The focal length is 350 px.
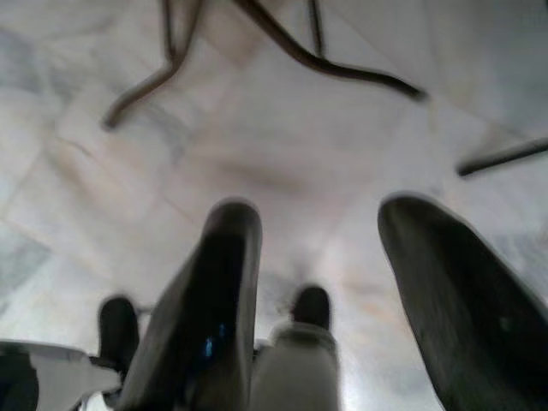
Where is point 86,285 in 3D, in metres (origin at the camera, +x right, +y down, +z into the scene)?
(-0.357, 0.157, 0.658)

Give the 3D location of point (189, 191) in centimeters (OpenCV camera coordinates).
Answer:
(-16.0, -2.2, 66.2)

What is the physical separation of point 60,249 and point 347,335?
567mm

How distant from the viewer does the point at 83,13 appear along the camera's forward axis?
2.671 ft

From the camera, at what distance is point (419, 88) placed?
0.653m

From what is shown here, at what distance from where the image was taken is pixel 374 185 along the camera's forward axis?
63.2 centimetres

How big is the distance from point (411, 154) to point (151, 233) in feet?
1.666

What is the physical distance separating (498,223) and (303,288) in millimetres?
364

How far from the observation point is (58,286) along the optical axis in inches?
26.10

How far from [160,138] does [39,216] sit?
287 mm

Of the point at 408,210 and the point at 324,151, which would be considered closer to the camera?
the point at 408,210

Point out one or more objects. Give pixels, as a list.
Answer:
- pale tiled floor [258,138]

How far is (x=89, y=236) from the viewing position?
671mm

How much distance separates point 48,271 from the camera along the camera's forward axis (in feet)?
2.196

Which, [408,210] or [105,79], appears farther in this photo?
[105,79]

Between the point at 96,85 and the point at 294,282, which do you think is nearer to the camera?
the point at 294,282

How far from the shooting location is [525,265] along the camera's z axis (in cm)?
59.7

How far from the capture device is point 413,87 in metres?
0.647
